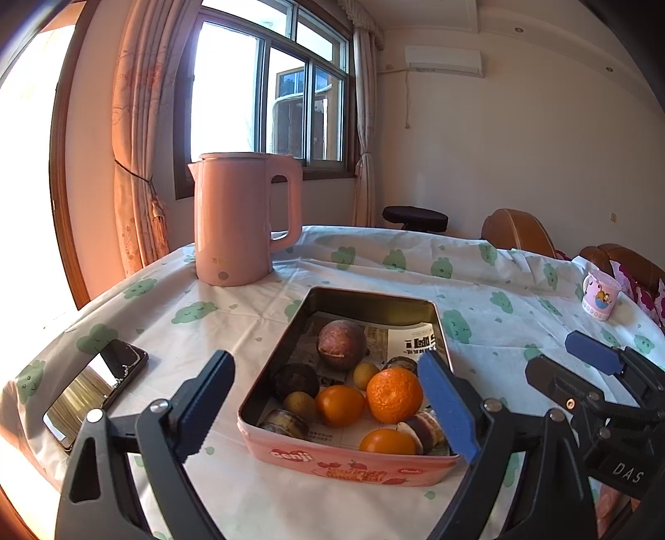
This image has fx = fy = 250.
[request] Determine which object is narrower in real life: the round purple-brown fruit located at (343, 342) or the pink kettle.
[reply] round purple-brown fruit
[request] in this photo, which way does the pink tin box located at (338, 458) have to slide to end up at the pink kettle: right or left?
[reply] left
[request] Looking at this image, is the pink kettle placed to the right or the left of the round purple-brown fruit located at (343, 342)?
[reply] left
